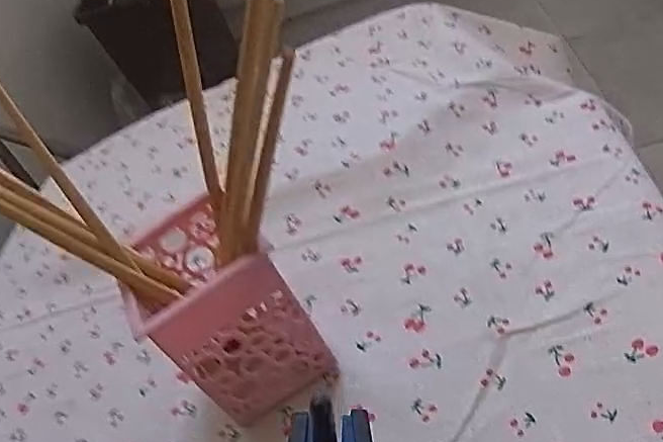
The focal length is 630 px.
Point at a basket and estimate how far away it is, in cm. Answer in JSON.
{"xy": [242, 340], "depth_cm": 31.1}
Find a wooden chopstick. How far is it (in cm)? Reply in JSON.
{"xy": [197, 112], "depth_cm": 30.2}
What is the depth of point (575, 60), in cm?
86.8
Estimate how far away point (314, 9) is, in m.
1.260
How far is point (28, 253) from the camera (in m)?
0.576
